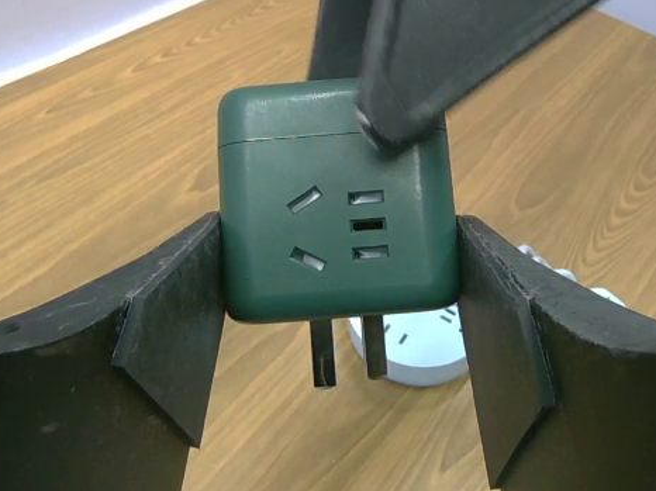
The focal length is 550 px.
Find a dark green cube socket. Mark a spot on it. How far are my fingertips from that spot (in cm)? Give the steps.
Where the fingertips would meet: at (343, 224), depth ≈ 14.9 cm
Dark green cube socket: at (338, 227), depth ≈ 12.4 cm
Ahead = object depth - fingertip depth = 12.4 - 14.9 = -2.5 cm
Right of the fingertips ≈ 0.0 cm
Down from the fingertips ≈ -0.2 cm
Total distance = √(ahead² + right² + down²) = √((-2.5)² + 0.0² + (-0.2)²) = 2.5 cm
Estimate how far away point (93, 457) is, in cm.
7.4
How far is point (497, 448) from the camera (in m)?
0.10
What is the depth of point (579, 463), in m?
0.07
